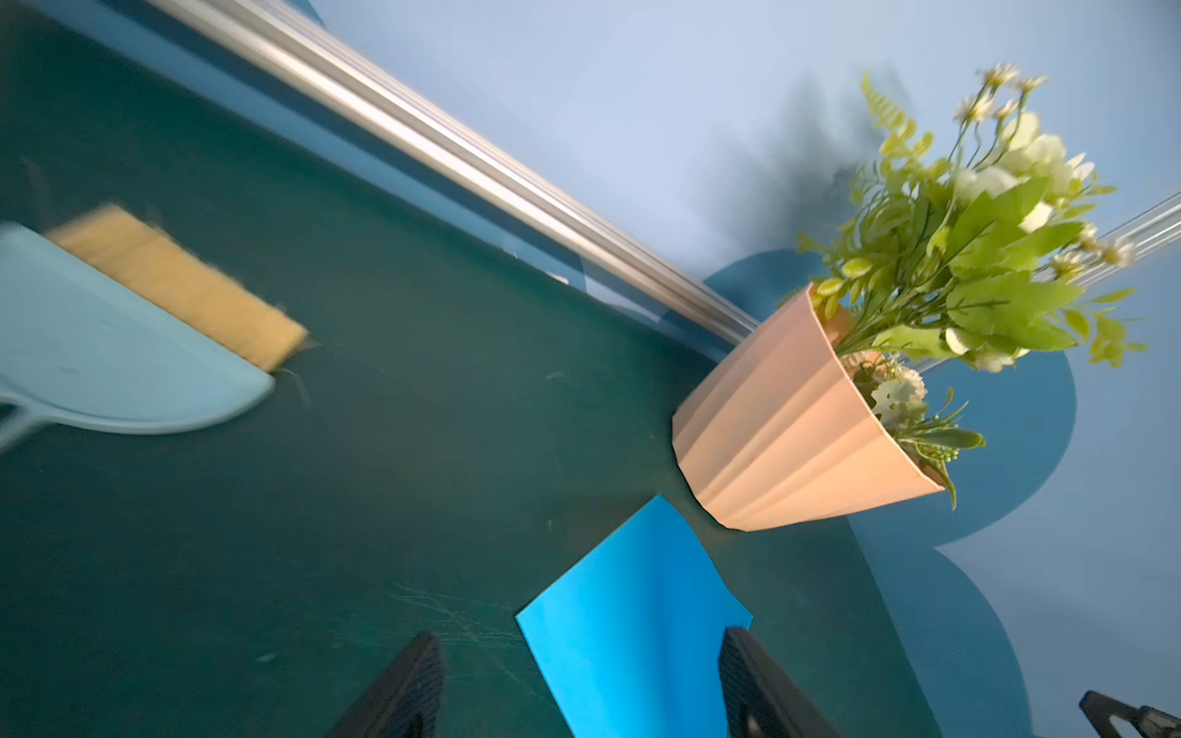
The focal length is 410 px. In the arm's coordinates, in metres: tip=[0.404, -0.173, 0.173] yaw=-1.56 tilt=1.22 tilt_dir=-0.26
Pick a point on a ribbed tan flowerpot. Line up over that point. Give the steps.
Ribbed tan flowerpot: at (785, 449)
Spot straight below the gripper: (380, 678)
Gap right in the picture ≈ 0.239 m
Gap up in the picture ≈ 0.147 m
Picture right, in the arm's axes = (cos(yaw), sin(yaw)) = (cos(-1.56), sin(-1.56)) = (0.011, -1.000)
Picture up, in the arm's axes = (-sin(yaw), cos(yaw)) = (1.000, 0.011)
Move = gap right × picture right + gap up × picture up = 0.239 × (0.011, -1.000) + 0.147 × (1.000, 0.011) = (0.150, -0.237) m
New position = tip + move = (0.404, -0.173) + (0.150, -0.237) = (0.554, -0.410) m
Distance to move = √(0.150² + (-0.237)²) = 0.280 m
Lined up to begin with (within 0.02 m)? 0.280 ≥ 0.02, so no
